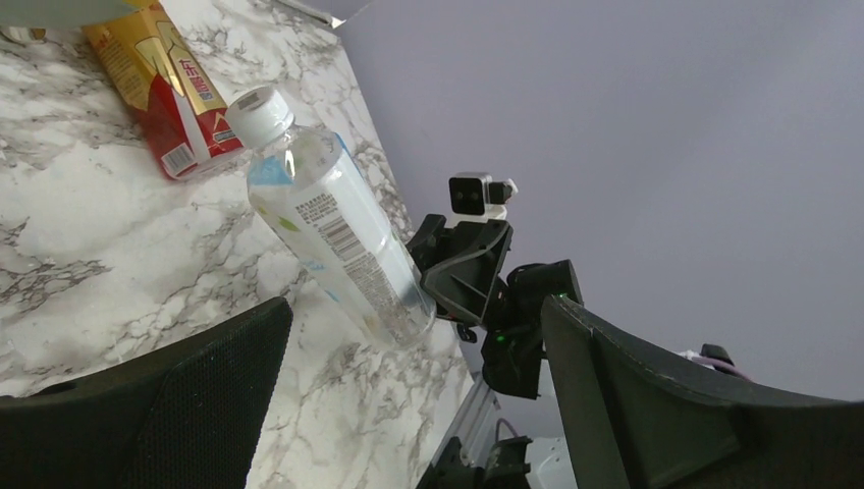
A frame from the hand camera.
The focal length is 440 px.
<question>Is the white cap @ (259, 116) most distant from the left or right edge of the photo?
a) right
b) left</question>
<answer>a</answer>
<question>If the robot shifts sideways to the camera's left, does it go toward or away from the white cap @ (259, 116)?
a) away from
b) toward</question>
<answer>b</answer>
